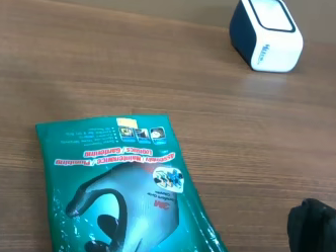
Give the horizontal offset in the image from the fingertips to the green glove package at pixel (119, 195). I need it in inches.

left: 0.7 inches

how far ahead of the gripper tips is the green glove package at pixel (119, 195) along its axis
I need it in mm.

about 136 millimetres

